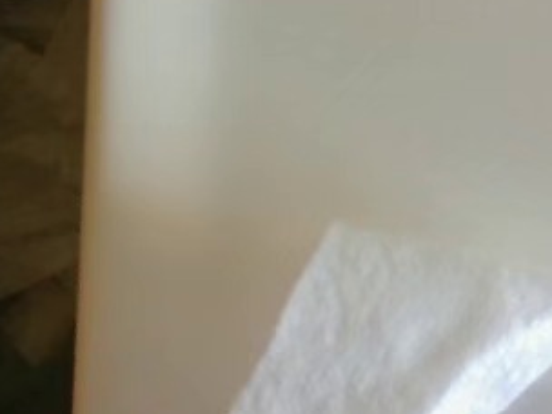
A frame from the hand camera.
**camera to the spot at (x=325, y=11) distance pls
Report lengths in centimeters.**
14.7 cm.

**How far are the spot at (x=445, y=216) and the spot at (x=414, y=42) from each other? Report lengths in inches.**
1.0 in.

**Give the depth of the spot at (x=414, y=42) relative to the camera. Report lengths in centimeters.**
14.8 cm.

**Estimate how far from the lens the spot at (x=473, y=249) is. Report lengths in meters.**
0.153 m.

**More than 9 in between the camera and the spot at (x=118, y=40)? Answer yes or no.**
No.

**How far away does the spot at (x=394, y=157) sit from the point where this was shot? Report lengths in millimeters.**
150 mm.

